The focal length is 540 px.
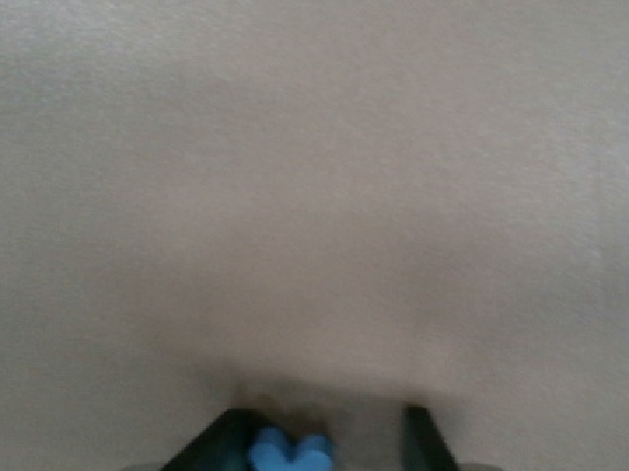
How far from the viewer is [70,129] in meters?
0.140

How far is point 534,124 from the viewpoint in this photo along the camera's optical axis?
133mm

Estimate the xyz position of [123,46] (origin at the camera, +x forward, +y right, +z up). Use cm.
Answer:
(13.6, -4.6, 4.5)

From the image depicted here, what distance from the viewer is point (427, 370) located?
0.145m

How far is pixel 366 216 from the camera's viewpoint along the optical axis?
5.49 inches

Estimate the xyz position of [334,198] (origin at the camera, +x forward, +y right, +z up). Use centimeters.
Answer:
(13.9, 0.5, 0.9)

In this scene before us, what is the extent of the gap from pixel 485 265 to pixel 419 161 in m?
0.032

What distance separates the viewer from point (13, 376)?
0.498 ft

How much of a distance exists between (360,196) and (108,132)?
6.5 cm

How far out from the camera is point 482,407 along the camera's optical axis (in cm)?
14.6

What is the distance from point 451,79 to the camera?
5.23 inches

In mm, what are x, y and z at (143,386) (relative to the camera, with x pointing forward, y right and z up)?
(150, -46, -41)

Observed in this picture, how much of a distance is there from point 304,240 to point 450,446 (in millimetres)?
71

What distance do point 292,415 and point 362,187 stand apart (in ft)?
0.215

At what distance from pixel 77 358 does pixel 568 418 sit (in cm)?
13.6

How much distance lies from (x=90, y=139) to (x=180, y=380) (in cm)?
6.7

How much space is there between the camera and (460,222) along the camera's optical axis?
138 mm

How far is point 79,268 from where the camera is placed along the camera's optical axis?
0.146 metres
